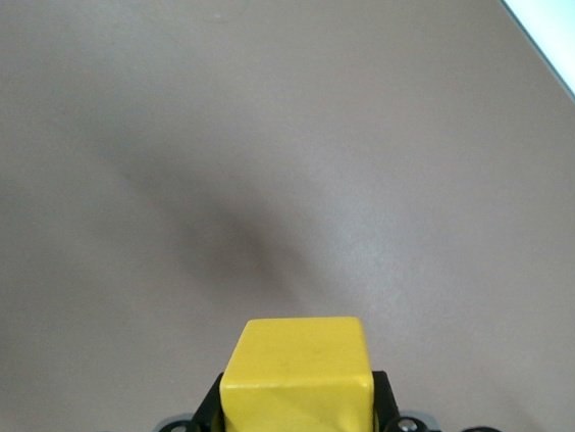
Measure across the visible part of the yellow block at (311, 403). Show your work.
Real span ≈ 5.0 cm
Endpoints: (221, 403), (373, 403)
Span in pixels = 373 - 221 = 152 px
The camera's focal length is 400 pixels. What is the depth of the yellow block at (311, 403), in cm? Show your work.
Depth = focal length · real span / span in pixels = 400 · 5.0 / 152 = 13.2 cm
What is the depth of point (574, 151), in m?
0.321
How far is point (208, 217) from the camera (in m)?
0.307
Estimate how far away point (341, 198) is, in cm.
31.3
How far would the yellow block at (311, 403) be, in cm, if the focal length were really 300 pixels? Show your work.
Depth = focal length · real span / span in pixels = 300 · 5.0 / 152 = 9.9 cm
